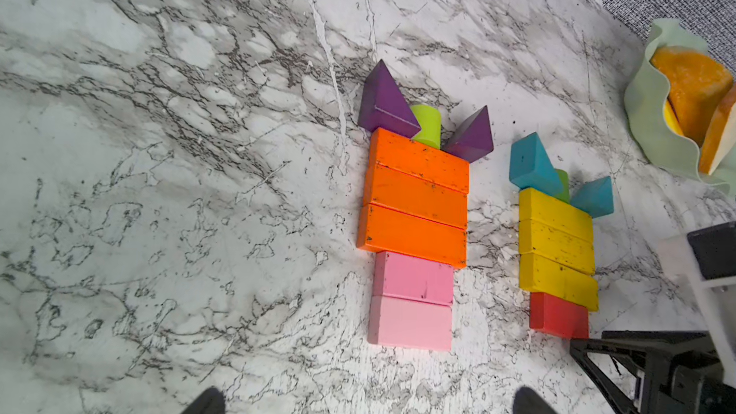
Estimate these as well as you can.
Give your best guess for how wide the red block located at (560, 318) is.
(A) 0.8 in
(B) 1.2 in
(B) 1.2 in
How do the red block located at (560, 318) and the purple triangle located at (384, 111) compare, which is closer to the camera?
(A) the red block
(B) the purple triangle
(B) the purple triangle
Distance of the green stub located at (429, 117) from the lens?
(A) 11.1 in
(B) 18.5 in
(A) 11.1 in
